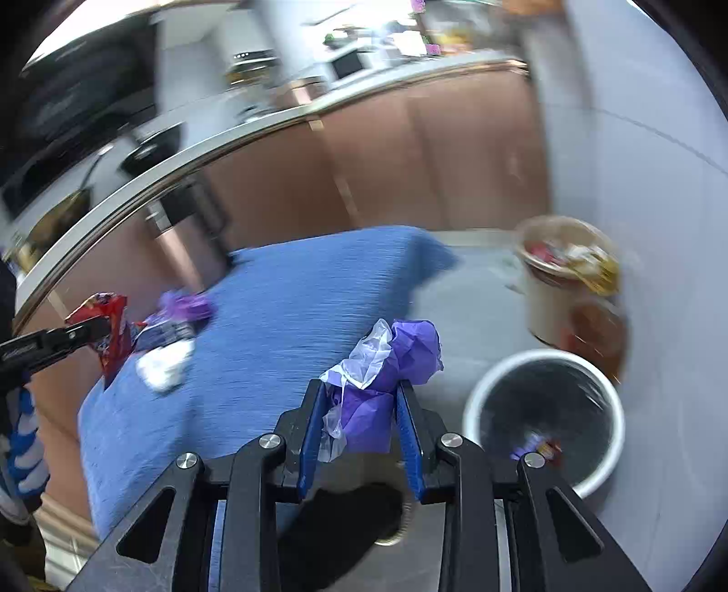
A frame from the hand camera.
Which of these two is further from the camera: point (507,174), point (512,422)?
Point (507,174) is further away.
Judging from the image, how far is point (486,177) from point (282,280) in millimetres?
Looks like 887 millimetres.
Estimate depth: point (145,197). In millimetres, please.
Its depth is about 550 millimetres.
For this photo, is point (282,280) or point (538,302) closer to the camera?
Point (282,280) is closer.
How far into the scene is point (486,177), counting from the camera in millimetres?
Estimated at 885 millimetres.
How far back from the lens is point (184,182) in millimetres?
It's about 444 millimetres away.
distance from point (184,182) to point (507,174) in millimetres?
~1013 millimetres
